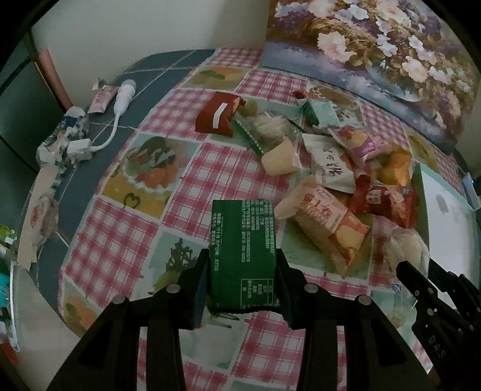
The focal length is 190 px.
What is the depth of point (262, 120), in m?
0.221
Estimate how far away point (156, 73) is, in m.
0.345
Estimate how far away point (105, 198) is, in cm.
20.6
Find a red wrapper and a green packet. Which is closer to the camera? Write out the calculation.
Red wrapper: pixel (394, 202), depth ≈ 14.1 cm
Green packet: pixel (243, 234), depth ≈ 10.8 cm
Compare the depths: 10.8 < 14.1
Closer to the camera: green packet
